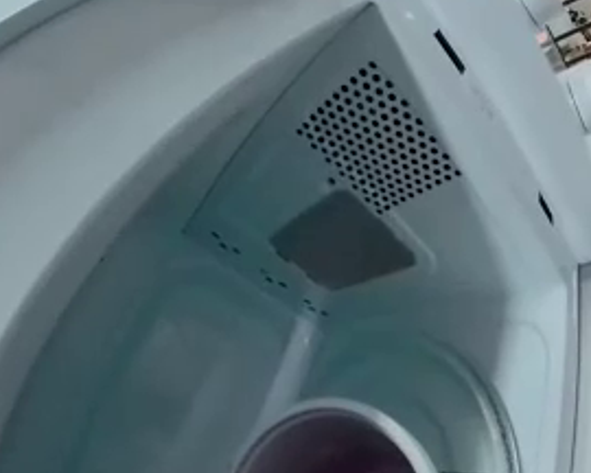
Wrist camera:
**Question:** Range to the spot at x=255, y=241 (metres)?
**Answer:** 0.277 metres

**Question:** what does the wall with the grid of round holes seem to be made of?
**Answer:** painted metal

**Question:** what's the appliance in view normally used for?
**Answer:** heating food and drinks

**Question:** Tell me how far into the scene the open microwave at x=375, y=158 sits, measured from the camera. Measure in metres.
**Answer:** 0.164 metres

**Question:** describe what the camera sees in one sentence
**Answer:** A tilted view into an open microwave with pale walls, a patch of round vent holes, a grey panel on the side wall, and a round cup-like container at the bottom of the frame.

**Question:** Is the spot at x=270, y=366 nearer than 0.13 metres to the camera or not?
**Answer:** No

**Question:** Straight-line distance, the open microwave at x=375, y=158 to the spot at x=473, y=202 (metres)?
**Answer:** 0.053 metres

